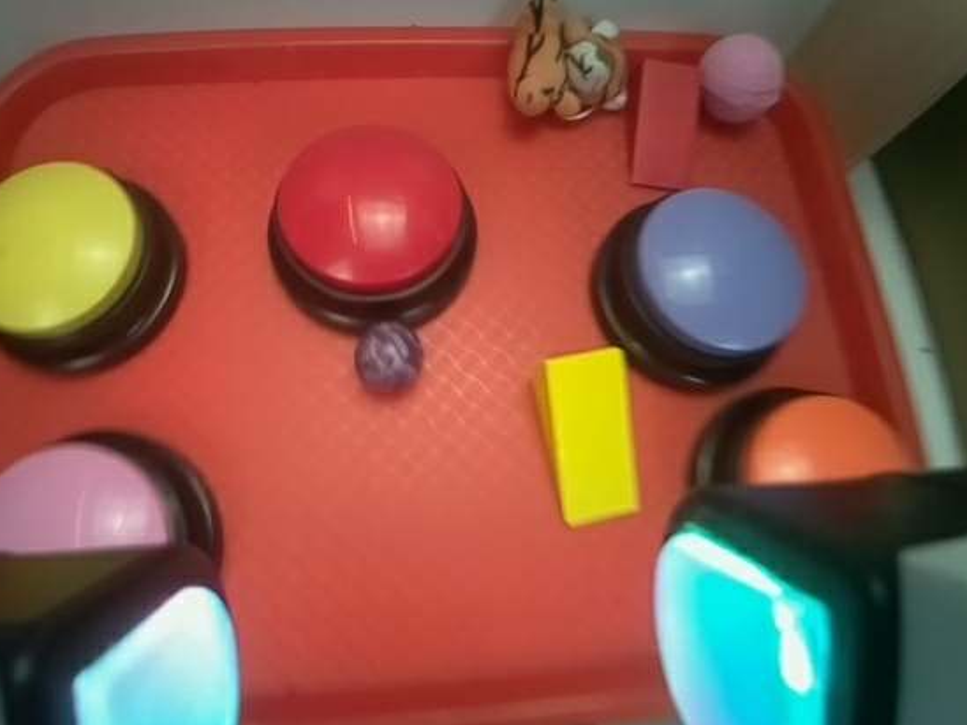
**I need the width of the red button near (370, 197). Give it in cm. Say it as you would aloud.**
seven centimetres

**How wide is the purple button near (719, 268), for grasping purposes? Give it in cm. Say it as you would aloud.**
seven centimetres

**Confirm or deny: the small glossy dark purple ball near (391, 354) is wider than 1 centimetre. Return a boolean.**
true

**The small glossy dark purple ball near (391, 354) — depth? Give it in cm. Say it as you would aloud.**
twenty-one centimetres

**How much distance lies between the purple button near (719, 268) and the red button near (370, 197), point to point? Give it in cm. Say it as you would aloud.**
thirteen centimetres

